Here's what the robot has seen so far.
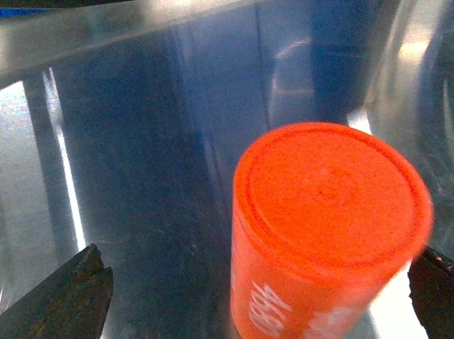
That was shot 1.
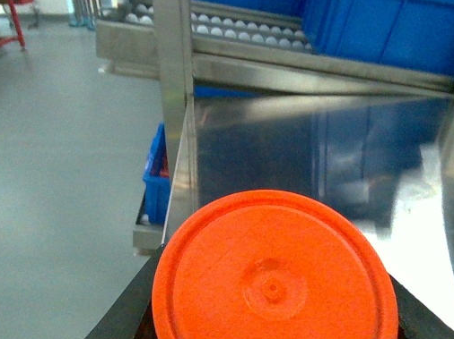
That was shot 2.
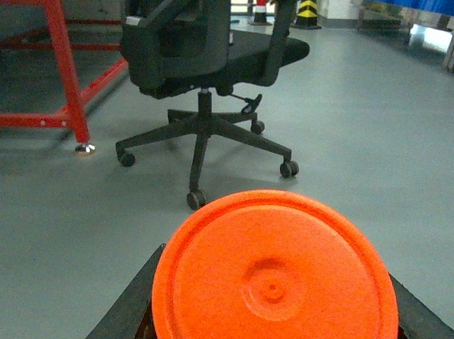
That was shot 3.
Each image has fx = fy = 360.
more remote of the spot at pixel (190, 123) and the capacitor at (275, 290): The spot at pixel (190, 123).
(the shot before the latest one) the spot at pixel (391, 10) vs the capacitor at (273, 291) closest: The capacitor at (273, 291).
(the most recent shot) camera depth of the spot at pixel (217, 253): 6.7 centimeters.
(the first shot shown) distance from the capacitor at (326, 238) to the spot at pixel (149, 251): 11.5 centimeters.
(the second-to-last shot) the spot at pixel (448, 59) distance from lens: 79.3 centimeters.
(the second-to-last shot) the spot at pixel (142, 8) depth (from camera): 103.1 centimeters.
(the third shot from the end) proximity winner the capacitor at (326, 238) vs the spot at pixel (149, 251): The capacitor at (326, 238).
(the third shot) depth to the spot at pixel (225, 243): 6.8 centimeters.
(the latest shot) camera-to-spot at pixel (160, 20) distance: 92.5 centimeters.
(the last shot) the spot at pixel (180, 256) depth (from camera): 6.8 centimeters.
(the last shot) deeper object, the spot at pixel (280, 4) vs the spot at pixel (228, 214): The spot at pixel (280, 4).
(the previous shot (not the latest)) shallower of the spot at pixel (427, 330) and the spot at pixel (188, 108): The spot at pixel (427, 330).
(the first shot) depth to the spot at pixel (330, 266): 7.2 centimeters.
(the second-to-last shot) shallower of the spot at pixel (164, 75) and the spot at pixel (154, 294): The spot at pixel (154, 294).
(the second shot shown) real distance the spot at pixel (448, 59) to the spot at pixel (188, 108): 58.5 centimeters.
